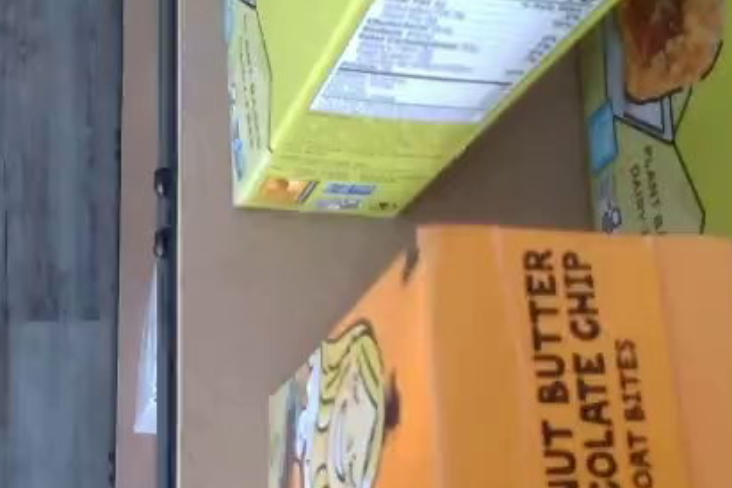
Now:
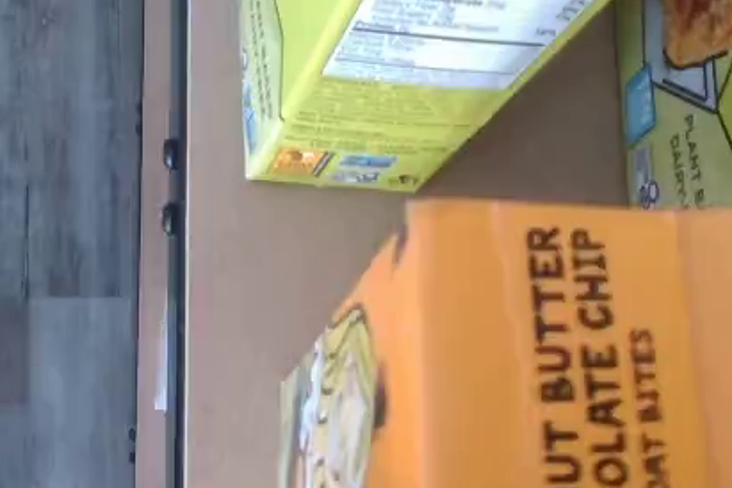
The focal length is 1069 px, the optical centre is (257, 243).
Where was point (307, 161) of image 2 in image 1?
[292, 189]
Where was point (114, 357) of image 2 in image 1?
[93, 381]
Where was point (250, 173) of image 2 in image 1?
[238, 200]
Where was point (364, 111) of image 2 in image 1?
[347, 143]
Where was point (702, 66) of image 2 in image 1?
[659, 101]
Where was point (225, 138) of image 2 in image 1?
[214, 167]
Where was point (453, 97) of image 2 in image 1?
[430, 130]
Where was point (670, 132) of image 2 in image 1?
[631, 162]
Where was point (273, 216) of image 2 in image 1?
[260, 241]
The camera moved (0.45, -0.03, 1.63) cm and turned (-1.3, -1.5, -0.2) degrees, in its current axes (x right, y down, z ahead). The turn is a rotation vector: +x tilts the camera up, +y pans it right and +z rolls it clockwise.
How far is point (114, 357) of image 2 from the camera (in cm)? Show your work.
Match in image 1: (93, 381)
Lens distortion: small
Corrected for the turn = (93, 381) rotated by (1.3, 1.5, 0.2) degrees = (121, 355)
Disparity in x = 121 − 114 = 7 px, too small to triangulate
Estimated depth ≈ 99.3 cm
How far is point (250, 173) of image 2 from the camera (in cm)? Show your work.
Match in image 1: (238, 200)
Lens distortion: small
Corrected for the turn = (238, 200) rotated by (1.3, 1.5, 0.2) degrees = (266, 176)
Disparity in x = 266 − 250 = 16 px
Pixels from centre = 266 − 257 = 9 px
Depth = (focal length × move right − pixels from centre × move ahead) / disparity = (1069 × 0.45 − 9 × 1.63) / 16 = (481.05 − 14.67) / 16 = 466.38 / 16 = 29.1 cm
